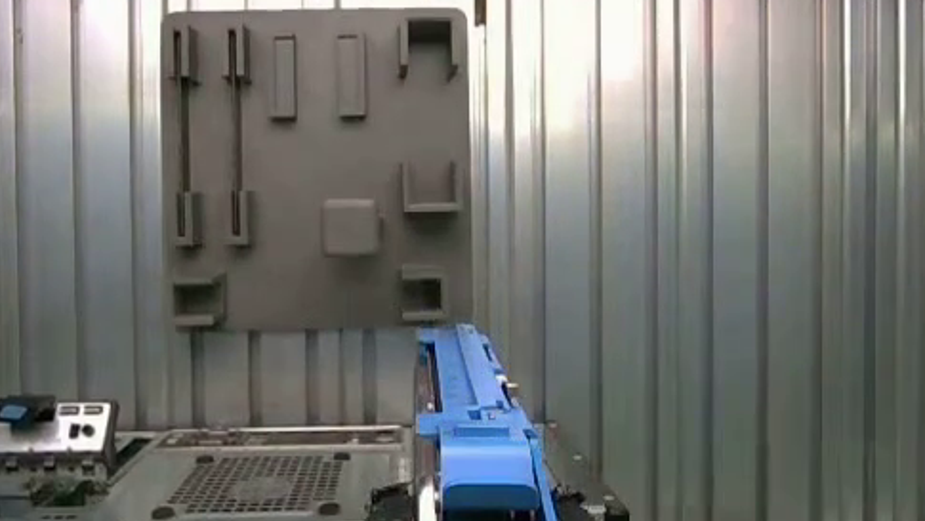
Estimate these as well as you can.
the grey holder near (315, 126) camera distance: 0.513 m
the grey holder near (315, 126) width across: 0.205 m
